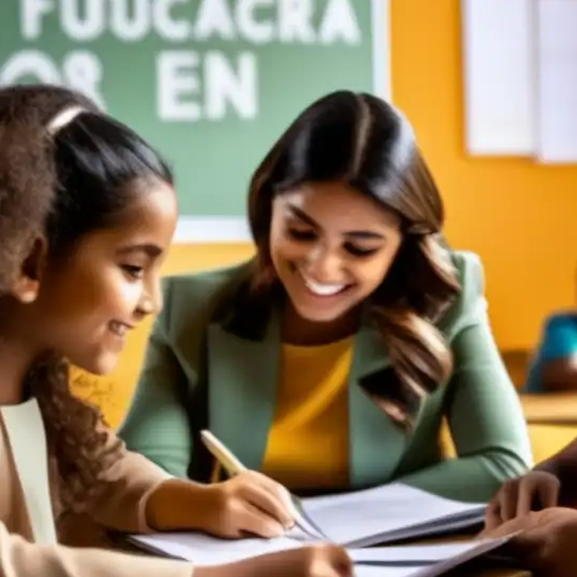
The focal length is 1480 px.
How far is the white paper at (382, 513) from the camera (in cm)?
120.8
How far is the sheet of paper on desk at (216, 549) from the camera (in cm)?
107.8
